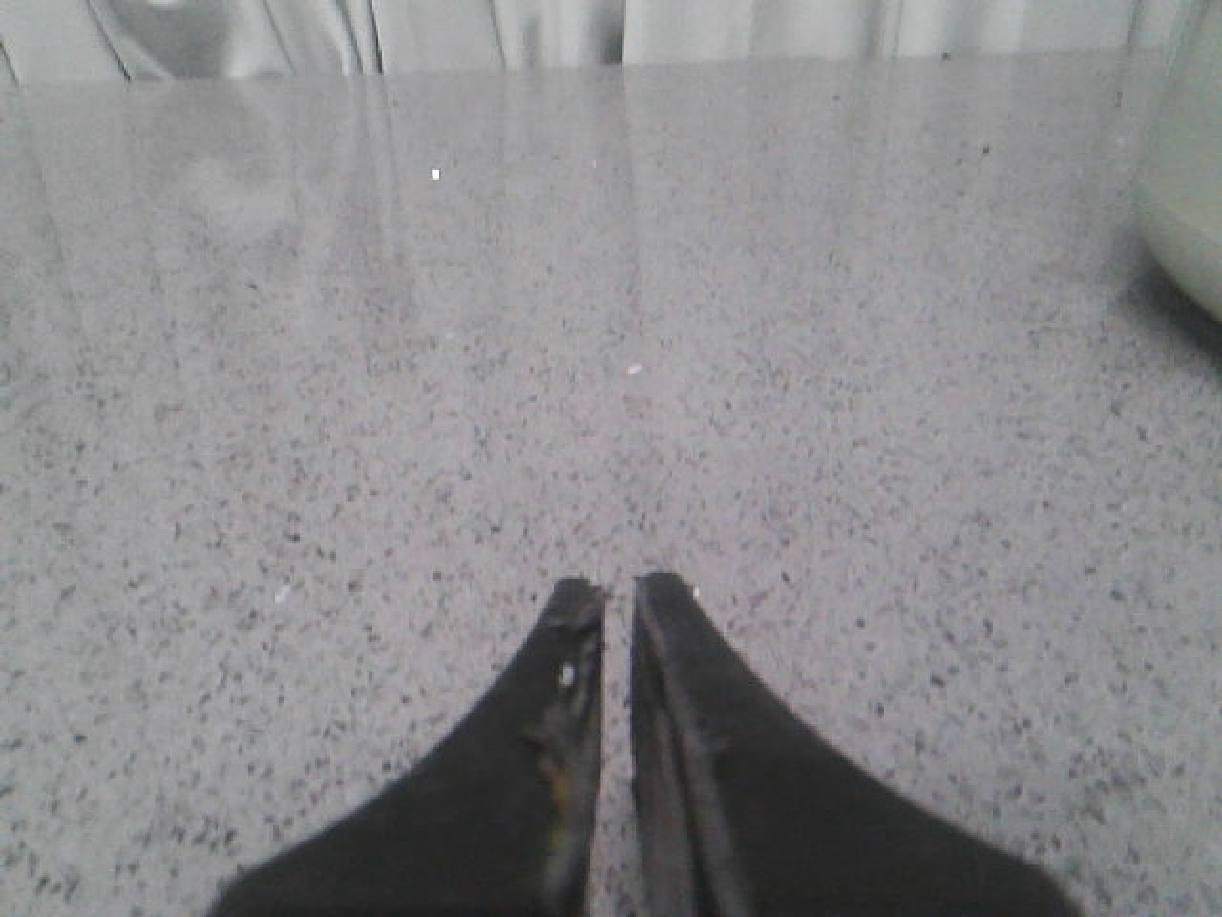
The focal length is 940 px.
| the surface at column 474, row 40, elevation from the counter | 1.6 centimetres |
